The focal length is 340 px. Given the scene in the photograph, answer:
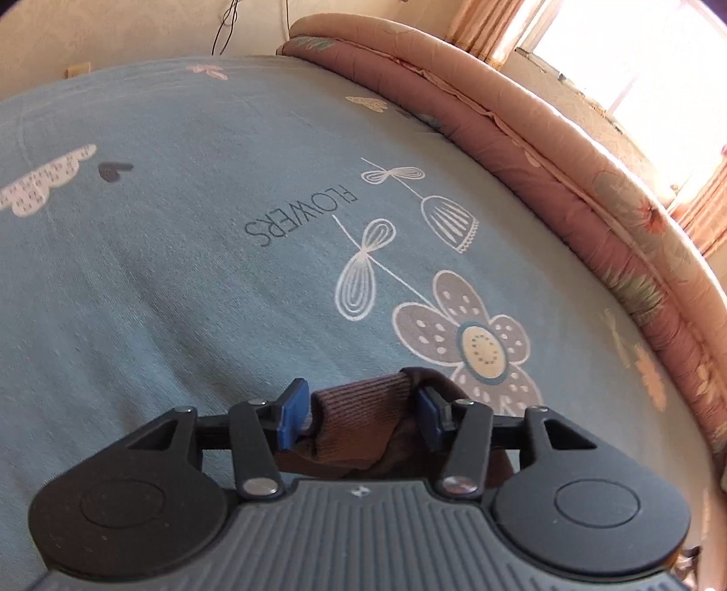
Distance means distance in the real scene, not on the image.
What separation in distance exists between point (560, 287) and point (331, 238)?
365 millimetres

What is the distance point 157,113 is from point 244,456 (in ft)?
1.42

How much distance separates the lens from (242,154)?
32.2 cm

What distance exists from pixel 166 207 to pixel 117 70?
0.43 metres

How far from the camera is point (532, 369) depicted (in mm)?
307

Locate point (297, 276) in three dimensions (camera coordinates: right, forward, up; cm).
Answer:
(-4.8, 25.3, 2.4)

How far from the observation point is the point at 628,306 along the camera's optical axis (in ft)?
1.80

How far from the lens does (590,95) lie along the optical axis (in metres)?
1.43

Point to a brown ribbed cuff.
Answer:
[361,409]

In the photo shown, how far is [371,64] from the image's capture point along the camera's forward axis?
0.64 m

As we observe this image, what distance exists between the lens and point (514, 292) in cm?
37.5

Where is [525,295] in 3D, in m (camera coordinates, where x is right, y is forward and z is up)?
(0.204, 0.384, 0.015)

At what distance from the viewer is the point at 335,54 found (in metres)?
0.66

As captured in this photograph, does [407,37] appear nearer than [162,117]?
No

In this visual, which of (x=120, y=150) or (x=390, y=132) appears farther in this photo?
(x=390, y=132)

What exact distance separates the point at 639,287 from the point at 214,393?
750 millimetres

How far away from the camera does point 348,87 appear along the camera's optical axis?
0.63 meters
